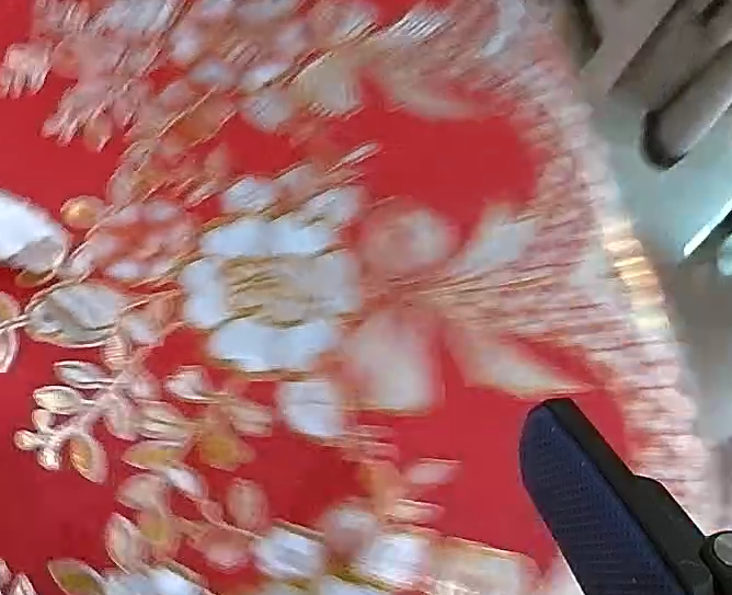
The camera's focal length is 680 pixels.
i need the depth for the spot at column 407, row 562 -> Approx. 15.8 cm.
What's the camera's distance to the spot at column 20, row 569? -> Approx. 13.3 cm.
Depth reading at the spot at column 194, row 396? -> Approx. 16.5 cm.
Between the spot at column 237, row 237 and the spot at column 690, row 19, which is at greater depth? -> The spot at column 690, row 19.
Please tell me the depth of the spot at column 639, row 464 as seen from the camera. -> Approx. 18.5 cm.
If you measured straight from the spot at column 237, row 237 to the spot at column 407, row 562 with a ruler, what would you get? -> Approx. 10.1 cm.
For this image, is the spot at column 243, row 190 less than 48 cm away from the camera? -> Yes.
